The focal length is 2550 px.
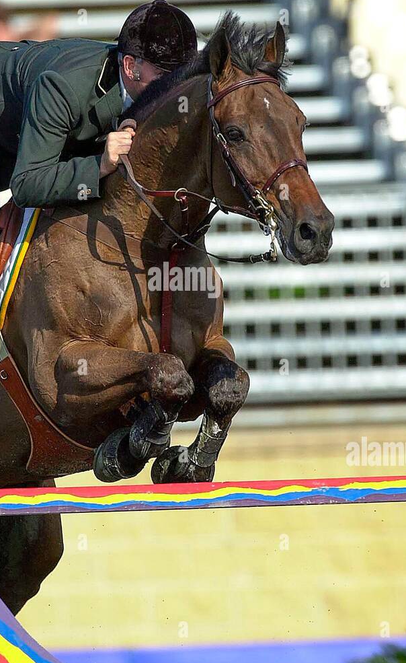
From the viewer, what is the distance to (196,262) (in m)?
6.73

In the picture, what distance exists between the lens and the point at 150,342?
6546mm

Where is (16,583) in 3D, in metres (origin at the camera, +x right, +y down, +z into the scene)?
(-0.59, 0.79, 8.00)

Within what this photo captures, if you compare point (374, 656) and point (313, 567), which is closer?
point (374, 656)

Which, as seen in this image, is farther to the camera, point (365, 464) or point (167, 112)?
point (365, 464)

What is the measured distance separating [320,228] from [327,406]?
28.9ft

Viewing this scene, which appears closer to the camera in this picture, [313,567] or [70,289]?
[70,289]

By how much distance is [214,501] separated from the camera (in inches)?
219

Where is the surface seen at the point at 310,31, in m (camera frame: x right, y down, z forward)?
(0.76, -2.12, 18.02)

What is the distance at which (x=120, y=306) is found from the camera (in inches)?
254

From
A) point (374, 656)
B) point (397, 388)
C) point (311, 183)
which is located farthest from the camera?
point (397, 388)

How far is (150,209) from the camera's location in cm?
656

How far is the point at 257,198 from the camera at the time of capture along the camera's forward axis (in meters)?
5.95

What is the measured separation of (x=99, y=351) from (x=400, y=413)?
26.7 ft

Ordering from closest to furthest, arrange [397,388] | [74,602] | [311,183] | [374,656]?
[311,183] < [374,656] < [74,602] < [397,388]

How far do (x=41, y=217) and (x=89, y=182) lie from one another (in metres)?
0.37

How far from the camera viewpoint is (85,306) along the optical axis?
648cm

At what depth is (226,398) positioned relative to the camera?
252 inches

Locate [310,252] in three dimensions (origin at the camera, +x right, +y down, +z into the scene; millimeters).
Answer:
(242, -179, 5735)

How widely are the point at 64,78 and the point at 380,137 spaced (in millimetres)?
10362

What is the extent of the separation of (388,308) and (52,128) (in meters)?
8.17

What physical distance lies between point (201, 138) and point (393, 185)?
838 cm

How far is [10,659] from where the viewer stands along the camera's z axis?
5.66m
